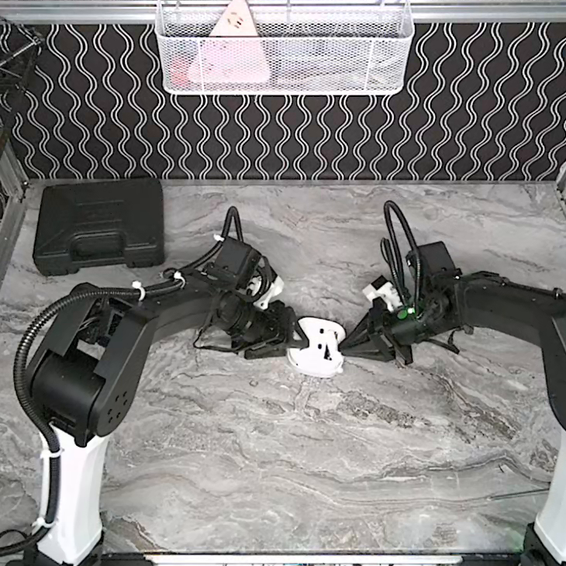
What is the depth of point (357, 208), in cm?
119.6
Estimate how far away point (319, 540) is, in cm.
80.2
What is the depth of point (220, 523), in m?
0.817
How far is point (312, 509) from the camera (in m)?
0.829
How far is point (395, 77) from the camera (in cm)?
93.0
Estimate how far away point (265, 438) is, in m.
0.895
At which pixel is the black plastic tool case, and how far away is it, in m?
(96, 222), 1.094 m
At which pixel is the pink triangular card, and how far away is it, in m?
(233, 52), 0.881 m
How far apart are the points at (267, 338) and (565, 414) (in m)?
0.427
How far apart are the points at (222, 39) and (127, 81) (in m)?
0.249
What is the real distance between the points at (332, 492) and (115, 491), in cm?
31.6
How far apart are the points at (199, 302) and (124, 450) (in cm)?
32.7
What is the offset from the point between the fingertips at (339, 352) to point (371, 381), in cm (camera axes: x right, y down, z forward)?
5.5, 5.1, 1.4
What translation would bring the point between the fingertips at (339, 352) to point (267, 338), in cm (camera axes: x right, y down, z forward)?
-11.6, -3.3, -6.5
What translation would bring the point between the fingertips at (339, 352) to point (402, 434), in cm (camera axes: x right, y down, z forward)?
9.3, 12.0, -4.0
